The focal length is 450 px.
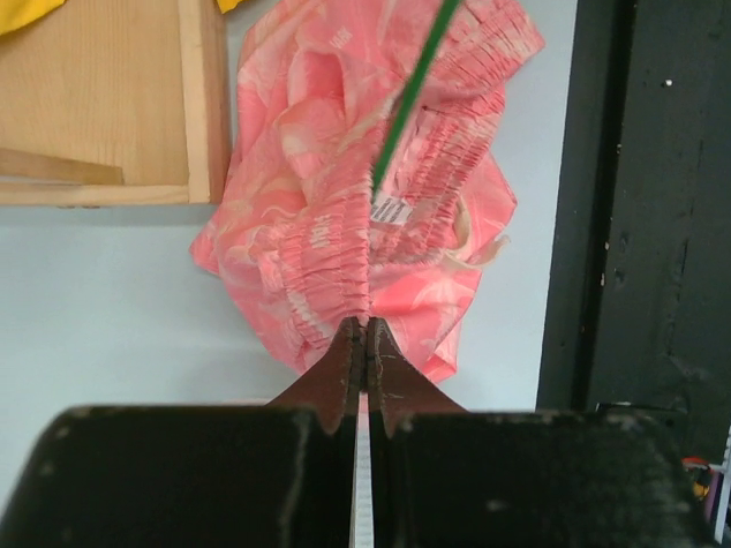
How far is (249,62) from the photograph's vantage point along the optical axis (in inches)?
12.58

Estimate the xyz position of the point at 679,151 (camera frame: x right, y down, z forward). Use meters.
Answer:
(0.243, -0.095, 0.343)

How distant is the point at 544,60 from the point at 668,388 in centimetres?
28.4

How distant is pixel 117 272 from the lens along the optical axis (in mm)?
394

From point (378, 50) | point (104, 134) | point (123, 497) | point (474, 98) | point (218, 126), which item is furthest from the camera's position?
point (104, 134)

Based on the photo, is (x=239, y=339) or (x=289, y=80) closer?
(x=289, y=80)

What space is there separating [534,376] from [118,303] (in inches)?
14.52

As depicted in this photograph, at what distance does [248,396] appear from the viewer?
40.0 cm

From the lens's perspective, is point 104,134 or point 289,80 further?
point 104,134

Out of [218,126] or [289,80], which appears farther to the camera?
[218,126]

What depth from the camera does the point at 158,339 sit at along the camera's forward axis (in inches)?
15.74

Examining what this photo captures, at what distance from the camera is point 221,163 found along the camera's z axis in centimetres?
34.9

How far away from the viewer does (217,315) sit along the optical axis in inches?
15.44

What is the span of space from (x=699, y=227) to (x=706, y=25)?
0.488ft

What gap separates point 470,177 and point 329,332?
0.653ft

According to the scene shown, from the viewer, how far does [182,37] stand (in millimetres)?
314

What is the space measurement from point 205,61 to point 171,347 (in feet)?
0.781

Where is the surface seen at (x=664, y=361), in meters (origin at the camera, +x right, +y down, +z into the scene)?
(0.247, 0.072, 0.365)

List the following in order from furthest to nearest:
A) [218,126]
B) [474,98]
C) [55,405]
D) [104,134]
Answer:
[55,405], [104,134], [218,126], [474,98]

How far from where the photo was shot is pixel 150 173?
375 millimetres

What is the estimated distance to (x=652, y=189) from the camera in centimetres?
34.9

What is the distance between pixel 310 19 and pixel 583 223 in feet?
0.847

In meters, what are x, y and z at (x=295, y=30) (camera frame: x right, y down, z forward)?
(-0.047, -0.163, 0.302)
